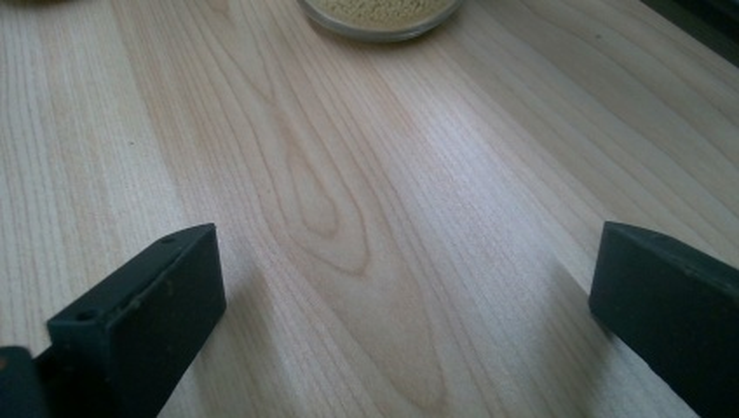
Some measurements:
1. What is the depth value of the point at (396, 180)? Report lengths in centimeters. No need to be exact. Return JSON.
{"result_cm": 15}
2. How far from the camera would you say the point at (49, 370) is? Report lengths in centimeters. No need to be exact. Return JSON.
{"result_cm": 5}
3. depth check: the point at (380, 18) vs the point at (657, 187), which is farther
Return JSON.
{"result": "point at (380, 18)"}
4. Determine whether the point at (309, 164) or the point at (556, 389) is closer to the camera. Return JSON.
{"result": "point at (556, 389)"}
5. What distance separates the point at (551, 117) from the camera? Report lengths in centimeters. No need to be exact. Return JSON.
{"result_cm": 16}
